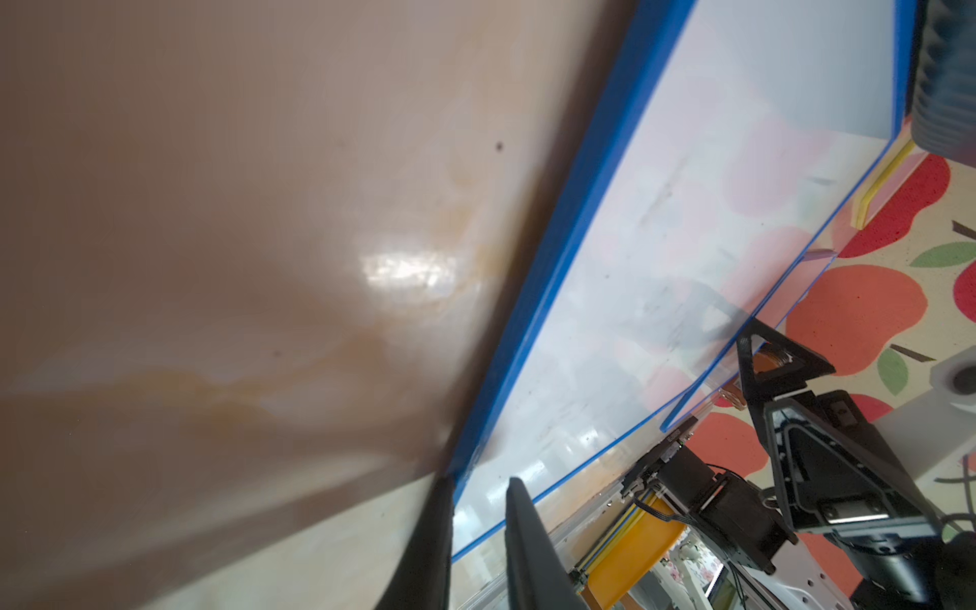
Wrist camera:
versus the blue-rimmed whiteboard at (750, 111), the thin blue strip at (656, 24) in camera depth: closer
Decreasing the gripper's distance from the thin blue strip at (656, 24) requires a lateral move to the right.
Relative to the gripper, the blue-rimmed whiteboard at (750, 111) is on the right.
